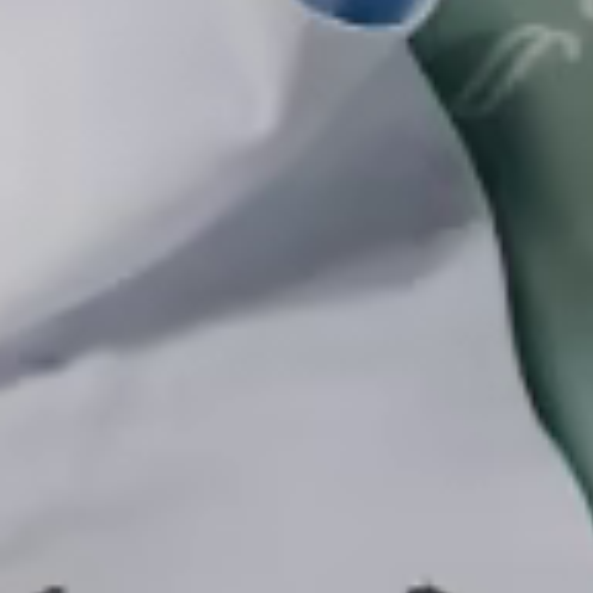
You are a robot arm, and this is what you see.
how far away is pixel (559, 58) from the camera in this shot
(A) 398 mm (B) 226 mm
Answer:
B
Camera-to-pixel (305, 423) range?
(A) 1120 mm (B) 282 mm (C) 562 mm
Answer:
B
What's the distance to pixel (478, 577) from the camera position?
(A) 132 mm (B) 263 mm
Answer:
B
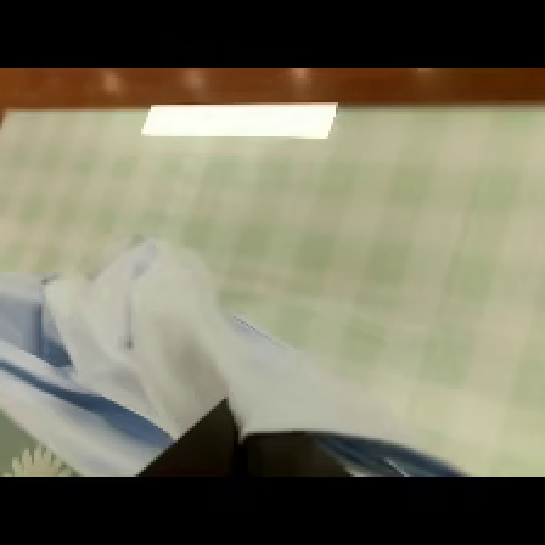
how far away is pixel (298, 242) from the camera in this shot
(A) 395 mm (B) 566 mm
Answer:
B
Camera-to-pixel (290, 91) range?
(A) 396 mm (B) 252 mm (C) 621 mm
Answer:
C
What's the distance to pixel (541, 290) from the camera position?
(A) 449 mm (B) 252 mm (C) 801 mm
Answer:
A
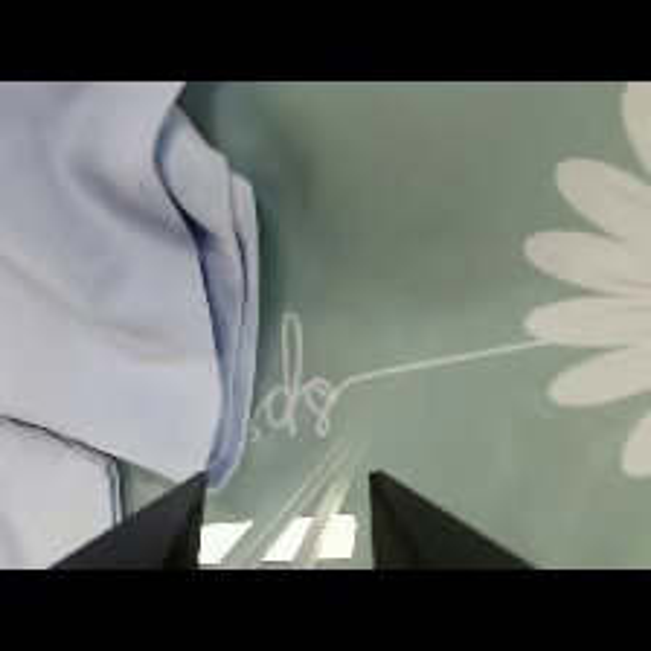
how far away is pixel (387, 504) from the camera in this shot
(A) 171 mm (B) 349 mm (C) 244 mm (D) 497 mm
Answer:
A
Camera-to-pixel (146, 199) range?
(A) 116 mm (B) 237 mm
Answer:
B
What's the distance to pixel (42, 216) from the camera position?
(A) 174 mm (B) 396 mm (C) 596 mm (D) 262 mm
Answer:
D
